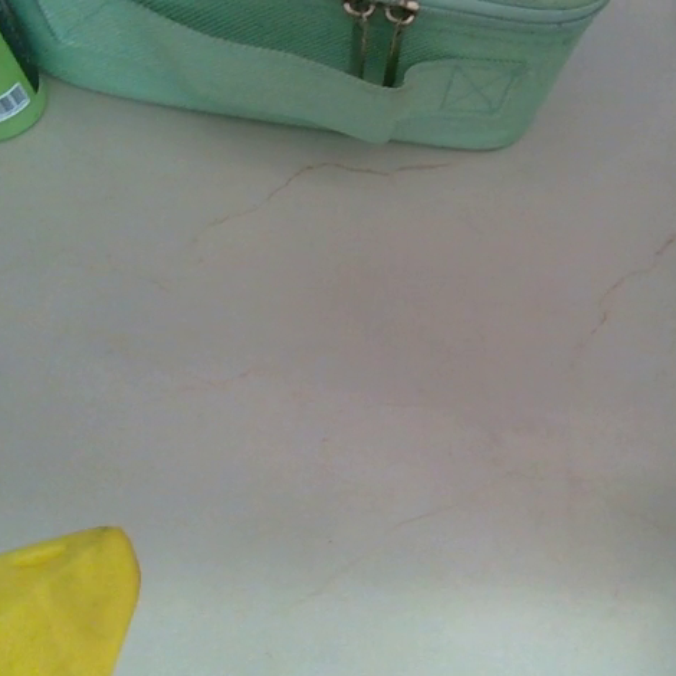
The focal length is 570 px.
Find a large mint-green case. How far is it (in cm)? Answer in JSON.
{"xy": [482, 61], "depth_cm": 22.9}
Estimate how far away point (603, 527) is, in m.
0.238
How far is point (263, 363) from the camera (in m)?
0.234
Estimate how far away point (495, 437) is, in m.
0.242
